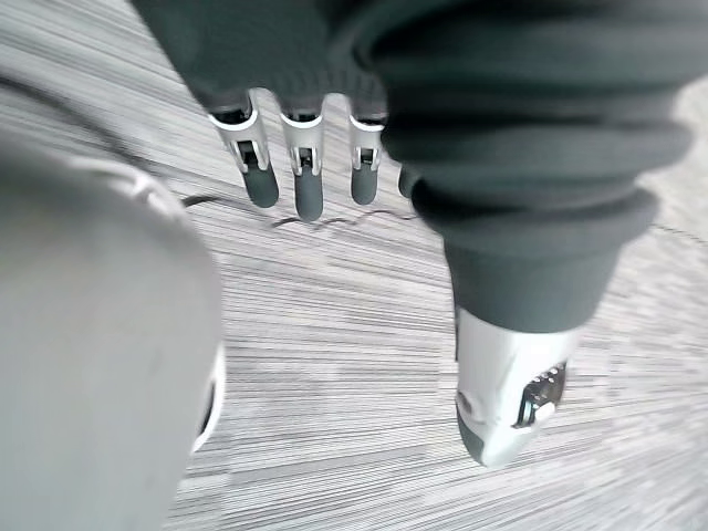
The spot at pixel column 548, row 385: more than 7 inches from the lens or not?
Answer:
no
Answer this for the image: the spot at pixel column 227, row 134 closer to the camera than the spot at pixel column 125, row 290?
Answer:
no
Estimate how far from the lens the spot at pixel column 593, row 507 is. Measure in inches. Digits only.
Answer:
48.9
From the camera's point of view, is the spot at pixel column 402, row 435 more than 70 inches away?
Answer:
no
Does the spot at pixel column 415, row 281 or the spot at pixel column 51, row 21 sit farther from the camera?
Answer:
spot at pixel column 415, row 281
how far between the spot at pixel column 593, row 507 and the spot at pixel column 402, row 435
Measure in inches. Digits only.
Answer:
41.1
